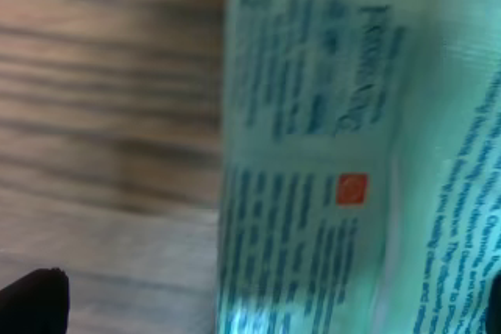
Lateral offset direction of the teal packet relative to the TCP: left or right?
Right, I think.
